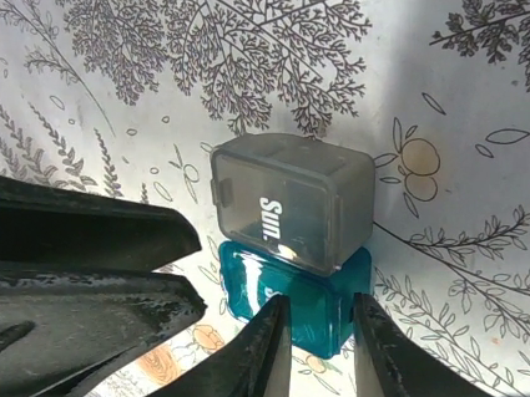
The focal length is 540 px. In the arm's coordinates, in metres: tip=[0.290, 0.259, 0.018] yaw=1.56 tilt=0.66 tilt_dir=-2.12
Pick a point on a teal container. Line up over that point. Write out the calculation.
Teal container: pixel (260, 278)
Where the gripper would land: (322, 303)
Gap right in the picture ~ -0.016 m
Gap up in the picture ~ 0.007 m
Picture right, in the arm's axes = (cos(yaw), sin(yaw)) = (cos(1.56), sin(1.56)) = (0.011, 1.000)
Picture up, in the arm's axes = (-sin(yaw), cos(yaw)) = (-1.000, 0.011)
Move = gap right * picture right + gap up * picture up = -0.016 * (0.011, 1.000) + 0.007 * (-1.000, 0.011) = (-0.007, -0.016) m
New position = tip + move = (0.290, 0.259) + (-0.007, -0.016) = (0.283, 0.243) m
Length of the move = sqrt((-0.007)**2 + (-0.016)**2) = 0.017 m
Lined up to begin with (within 0.02 m)? 0.017 < 0.02, so yes
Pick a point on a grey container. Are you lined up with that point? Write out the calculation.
Grey container: pixel (292, 184)
Where the gripper would land: (322, 303)
Gap right in the picture ~ -0.003 m
Gap up in the picture ~ 0.038 m
Picture right, in the arm's axes = (cos(yaw), sin(yaw)) = (cos(1.56), sin(1.56)) = (0.011, 1.000)
Picture up, in the arm's axes = (-sin(yaw), cos(yaw)) = (-1.000, 0.011)
Move = gap right * picture right + gap up * picture up = -0.003 * (0.011, 1.000) + 0.038 * (-1.000, 0.011) = (-0.038, -0.003) m
New position = tip + move = (0.290, 0.259) + (-0.038, -0.003) = (0.252, 0.256) m
Length of the move = sqrt((-0.038)**2 + (-0.003)**2) = 0.038 m
Lined up (within 0.02 m)? 0.038 >= 0.02, so no
